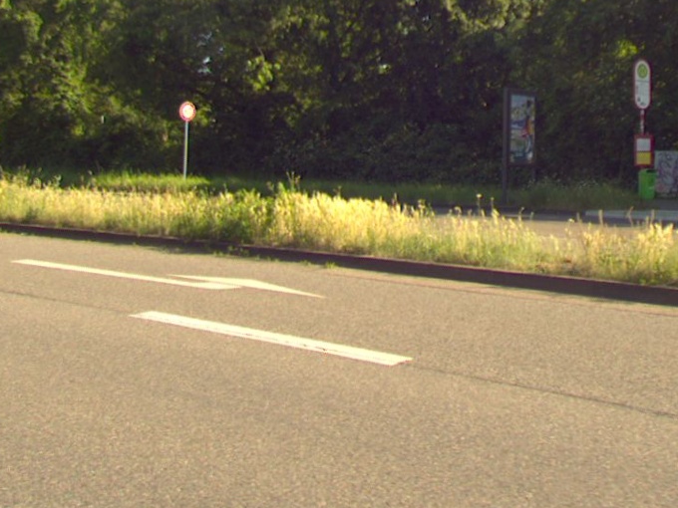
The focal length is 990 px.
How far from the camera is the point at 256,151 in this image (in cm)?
4203

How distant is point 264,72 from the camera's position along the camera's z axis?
1639 inches

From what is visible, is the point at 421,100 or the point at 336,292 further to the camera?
the point at 421,100

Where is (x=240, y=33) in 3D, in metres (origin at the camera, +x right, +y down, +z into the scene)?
(-3.59, -7.85, 35.96)

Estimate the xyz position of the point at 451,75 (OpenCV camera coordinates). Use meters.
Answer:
(4.18, -6.44, 36.35)

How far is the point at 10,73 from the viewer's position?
48135mm

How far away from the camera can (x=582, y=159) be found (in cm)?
3051

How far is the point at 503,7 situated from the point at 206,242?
23.8 meters

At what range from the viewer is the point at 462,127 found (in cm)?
3677

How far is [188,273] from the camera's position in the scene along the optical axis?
1331 cm

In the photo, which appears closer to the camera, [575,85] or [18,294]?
[18,294]

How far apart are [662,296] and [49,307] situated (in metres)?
6.33

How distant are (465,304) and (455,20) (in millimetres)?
26492

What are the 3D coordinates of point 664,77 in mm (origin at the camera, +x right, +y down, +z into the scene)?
(9932, -5184, 29422)

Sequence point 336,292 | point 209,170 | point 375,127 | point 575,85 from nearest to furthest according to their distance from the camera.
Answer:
point 336,292 → point 575,85 → point 375,127 → point 209,170

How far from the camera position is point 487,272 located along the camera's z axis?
36.0ft

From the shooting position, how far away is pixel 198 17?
36.7 metres

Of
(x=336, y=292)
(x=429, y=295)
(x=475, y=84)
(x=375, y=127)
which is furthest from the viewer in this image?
(x=375, y=127)

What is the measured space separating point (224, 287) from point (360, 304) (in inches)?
84.5

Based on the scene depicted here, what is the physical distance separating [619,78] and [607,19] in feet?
6.61

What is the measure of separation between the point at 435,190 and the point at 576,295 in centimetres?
2472

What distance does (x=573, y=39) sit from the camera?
33.2 m

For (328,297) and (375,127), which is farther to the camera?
(375,127)
